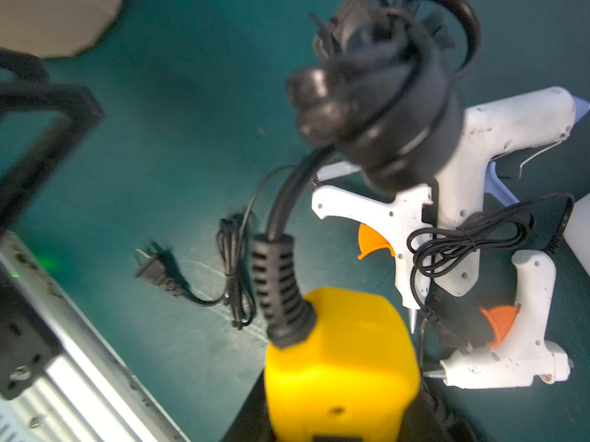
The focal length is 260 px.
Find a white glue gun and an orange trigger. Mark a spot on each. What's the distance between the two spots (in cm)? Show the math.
White glue gun: pixel (506, 363), depth ≈ 22.6 cm
Orange trigger: pixel (371, 240), depth ≈ 23.8 cm
Offset in the image plane ≈ 15.2 cm
Depth offset = 23.8 - 22.6 = 1.2 cm
Distance = √(offset in the image plane² + depth offset²) = √(15.2² + 1.2²) = 15.2 cm
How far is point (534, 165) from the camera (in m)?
0.25
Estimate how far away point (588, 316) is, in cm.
24.3
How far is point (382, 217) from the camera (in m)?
0.23
